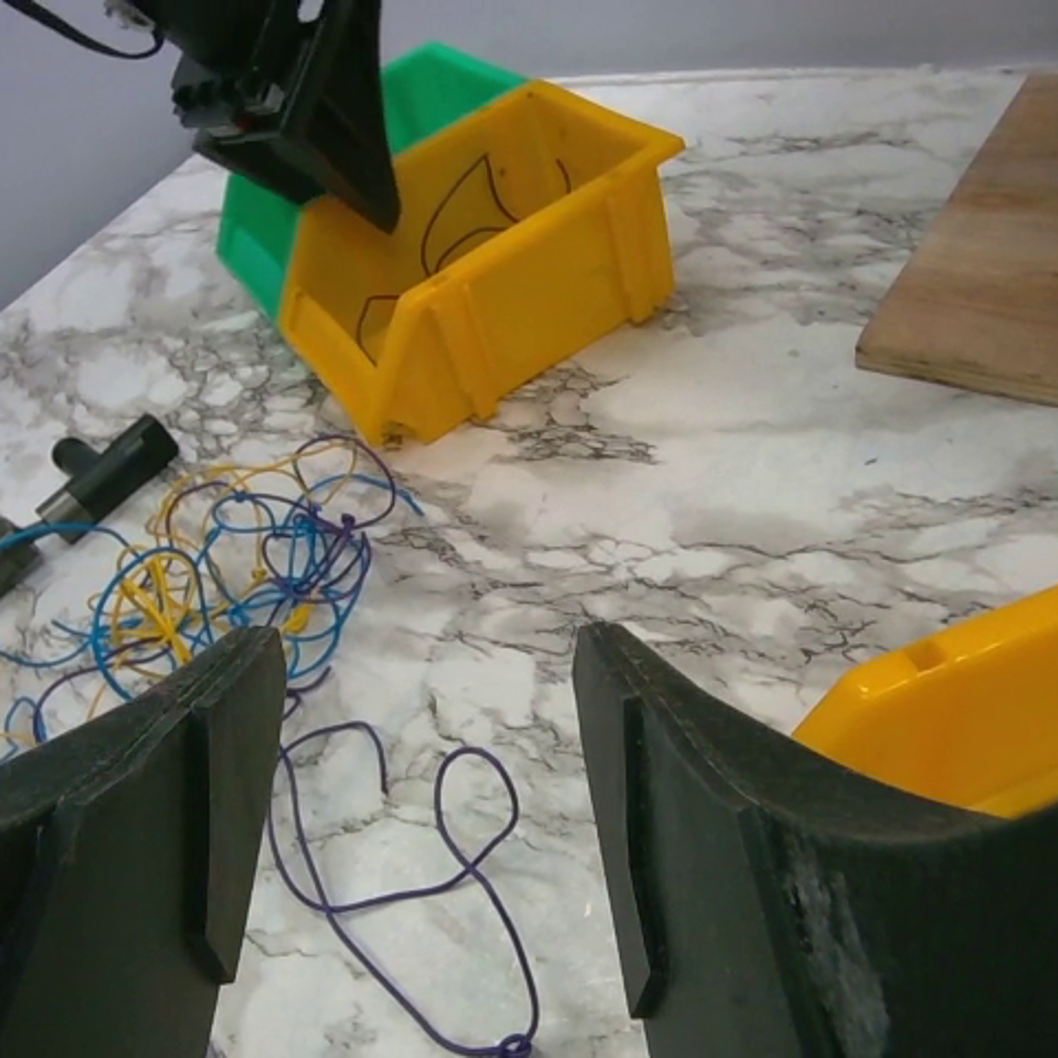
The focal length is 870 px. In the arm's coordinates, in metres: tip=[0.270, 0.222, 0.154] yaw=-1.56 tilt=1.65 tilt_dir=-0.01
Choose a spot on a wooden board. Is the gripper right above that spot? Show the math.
Wooden board: at (1026, 296)
Where the gripper would land: (584, 935)
Offset right in the picture ≈ 0.204 m
Offset up in the picture ≈ 0.210 m
Picture right, in the arm's axes = (cos(yaw), sin(yaw)) = (cos(-1.56), sin(-1.56)) = (0.011, -1.000)
Picture up, in the arm's axes = (-sin(yaw), cos(yaw)) = (1.000, 0.011)
Move = offset right × picture right + offset up × picture up = 0.204 × (0.011, -1.000) + 0.210 × (1.000, 0.011) = (0.212, -0.202) m
New position = tip + move = (0.270, 0.222) + (0.212, -0.202) = (0.482, 0.020) m
Length of the move = √(0.212² + (-0.202)²) = 0.293 m
Lined up (within 0.02 m)? 0.293 ≥ 0.02, so no
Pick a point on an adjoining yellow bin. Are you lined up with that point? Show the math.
Adjoining yellow bin: at (527, 247)
Where the gripper would land: (584, 935)
Offset right in the picture ≈ 0.020 m, after correcting for the viewing angle (in raw pixels, the point is left of the landing spot)
Offset up in the picture ≈ 0.246 m
Picture right, in the arm's axes = (cos(yaw), sin(yaw)) = (cos(-1.56), sin(-1.56)) = (0.011, -1.000)
Picture up, in the arm's axes = (-sin(yaw), cos(yaw)) = (1.000, 0.011)
Move = offset right × picture right + offset up × picture up = 0.020 × (0.011, -1.000) + 0.246 × (1.000, 0.011) = (0.246, -0.017) m
New position = tip + move = (0.270, 0.222) + (0.246, -0.017) = (0.516, 0.205) m
Length of the move = √(0.246² + (-0.017)²) = 0.247 m
Lined up (within 0.02 m)? 0.247 ≥ 0.02, so no
